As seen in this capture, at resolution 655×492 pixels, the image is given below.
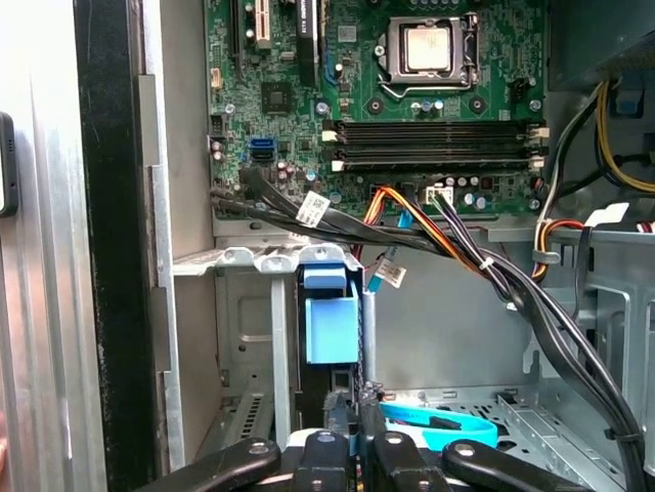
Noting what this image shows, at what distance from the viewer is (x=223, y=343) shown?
1.035 feet

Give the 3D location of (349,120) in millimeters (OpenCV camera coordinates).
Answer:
(16, -94, 292)

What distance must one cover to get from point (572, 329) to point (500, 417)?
0.11m

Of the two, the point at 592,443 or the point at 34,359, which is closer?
the point at 592,443

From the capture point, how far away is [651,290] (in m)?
0.20

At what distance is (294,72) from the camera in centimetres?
28.9

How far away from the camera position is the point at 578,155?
305 mm

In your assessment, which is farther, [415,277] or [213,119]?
[415,277]

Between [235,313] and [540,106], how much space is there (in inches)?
10.93

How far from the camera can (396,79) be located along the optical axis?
0.942 feet

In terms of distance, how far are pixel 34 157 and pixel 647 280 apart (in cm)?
40.9

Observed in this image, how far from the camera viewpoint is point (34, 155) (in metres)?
0.30

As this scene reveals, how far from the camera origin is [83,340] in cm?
31.7

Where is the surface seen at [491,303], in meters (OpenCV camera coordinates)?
(0.133, 0.043, 0.326)

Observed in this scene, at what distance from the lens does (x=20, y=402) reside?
0.32m

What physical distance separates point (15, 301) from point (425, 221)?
316mm

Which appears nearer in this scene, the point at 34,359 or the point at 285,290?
the point at 285,290
